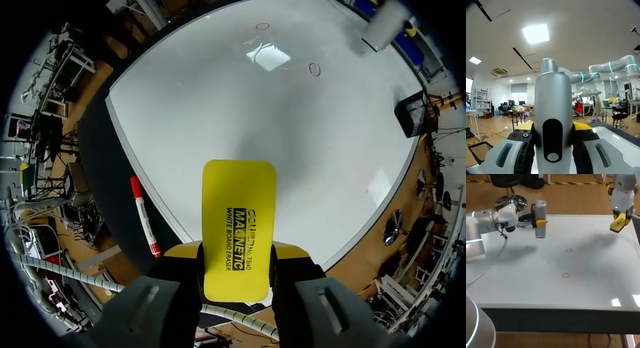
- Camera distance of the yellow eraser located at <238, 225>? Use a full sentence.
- Looking through the camera, the yellow eraser located at <238, 225> is about 9.0 cm away.
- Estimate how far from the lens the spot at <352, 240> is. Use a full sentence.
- The spot at <352, 240> is at a depth of 18.8 cm.
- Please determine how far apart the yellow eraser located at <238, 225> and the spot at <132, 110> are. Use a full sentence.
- The Euclidean distance from the yellow eraser located at <238, 225> to the spot at <132, 110> measures 29.0 cm.
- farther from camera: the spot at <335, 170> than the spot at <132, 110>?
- no
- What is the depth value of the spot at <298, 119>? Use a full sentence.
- The spot at <298, 119> has a depth from the camera of 19.5 cm.
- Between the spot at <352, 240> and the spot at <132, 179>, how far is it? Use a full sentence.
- The segment joining the spot at <132, 179> and the spot at <352, 240> has a length of 38.7 cm.
